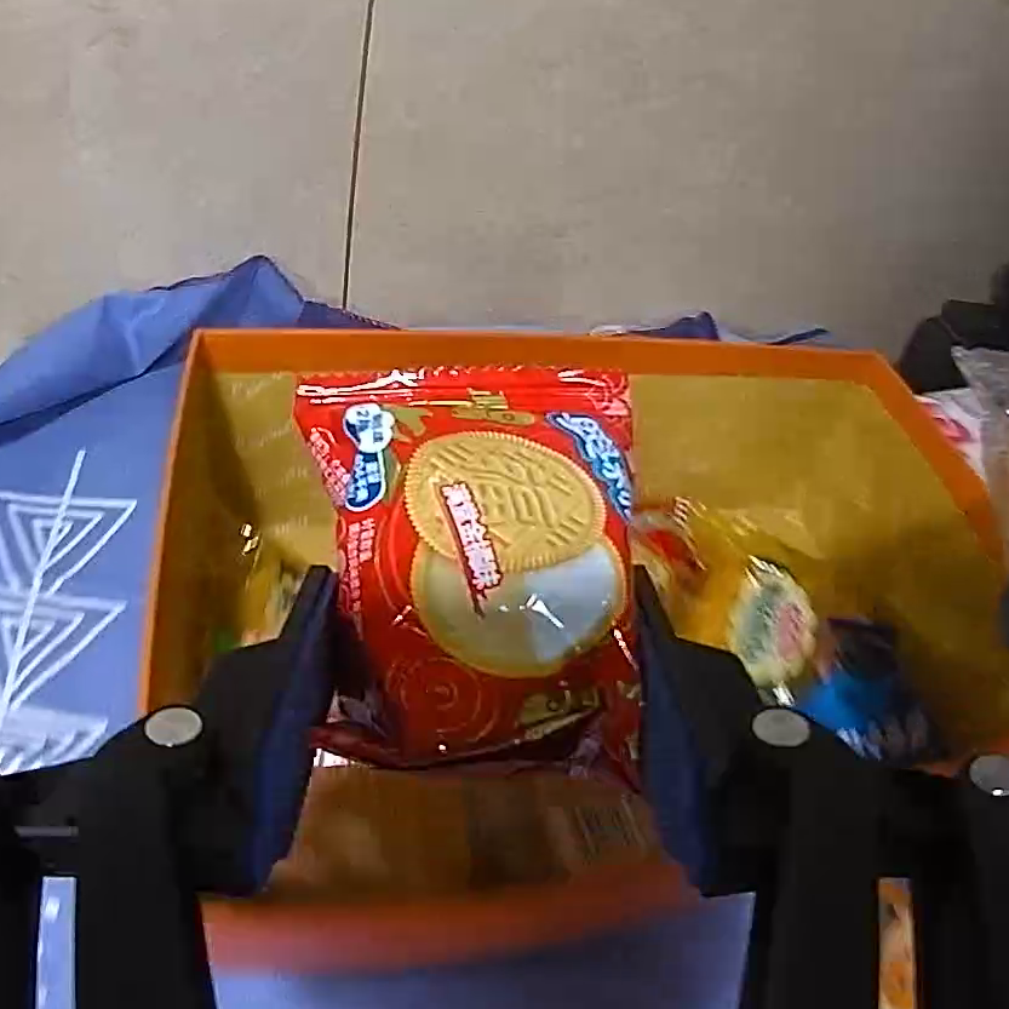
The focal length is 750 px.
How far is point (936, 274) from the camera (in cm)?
50.1
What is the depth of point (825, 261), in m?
0.48
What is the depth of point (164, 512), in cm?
20.5
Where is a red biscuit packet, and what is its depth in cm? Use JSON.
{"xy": [482, 493], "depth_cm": 11.8}
